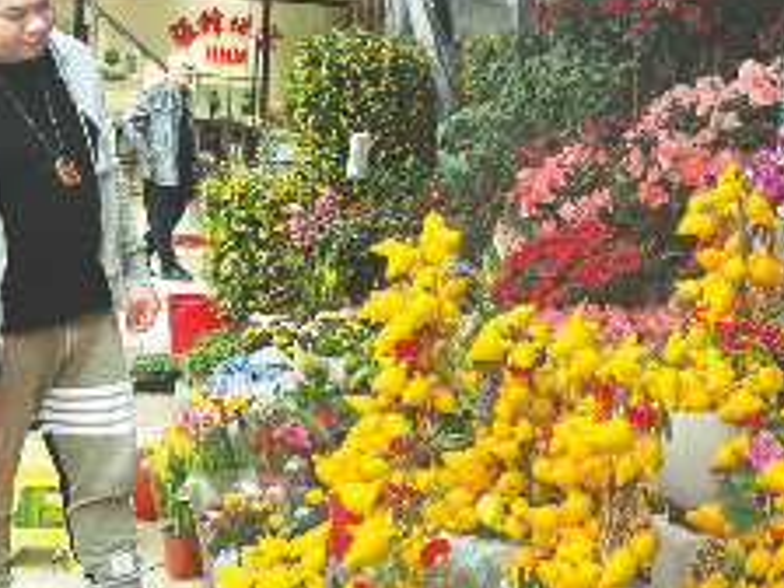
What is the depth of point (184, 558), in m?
4.336
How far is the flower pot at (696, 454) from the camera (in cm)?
285.0
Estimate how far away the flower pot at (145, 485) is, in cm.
496.5
